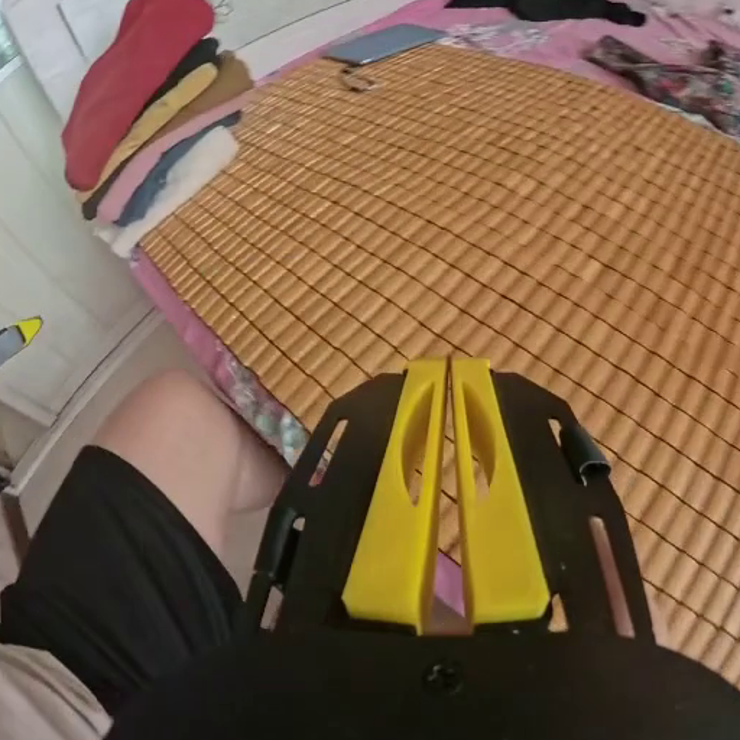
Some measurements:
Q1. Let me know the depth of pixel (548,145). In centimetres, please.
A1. 52 cm.

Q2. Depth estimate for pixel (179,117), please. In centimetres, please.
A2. 54 cm.

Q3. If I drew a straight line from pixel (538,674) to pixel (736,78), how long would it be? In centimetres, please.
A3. 98 cm.

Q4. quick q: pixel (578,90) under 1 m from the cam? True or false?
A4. True.

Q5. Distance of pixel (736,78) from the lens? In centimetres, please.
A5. 44 cm.

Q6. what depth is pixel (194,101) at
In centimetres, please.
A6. 53 cm.

